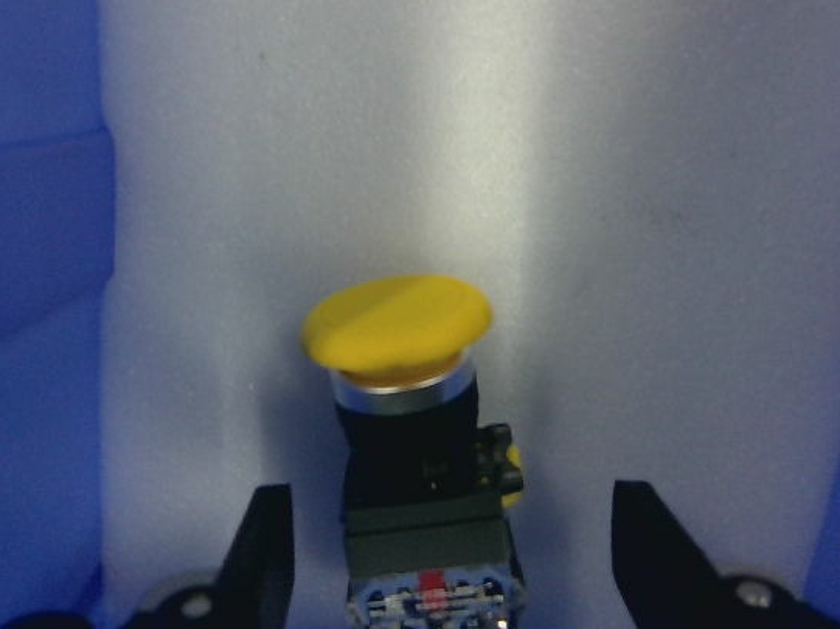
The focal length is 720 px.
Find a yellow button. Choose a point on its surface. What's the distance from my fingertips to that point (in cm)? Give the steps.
Where the fingertips would meet: pixel (450, 516), depth ≈ 16.0 cm
Yellow button: pixel (392, 326), depth ≈ 14.4 cm
Forward = object depth - fingertip depth = 14.4 - 16.0 = -1.6 cm
Right of the fingertips ≈ -1.3 cm
Down from the fingertips ≈ -4.4 cm
Total distance = √(forward² + right² + down²) = √((-1.6)² + (-1.3)² + (-4.4)²) = 4.9 cm
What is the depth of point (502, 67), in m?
0.154
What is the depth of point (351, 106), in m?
0.156
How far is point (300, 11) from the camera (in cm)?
15.2
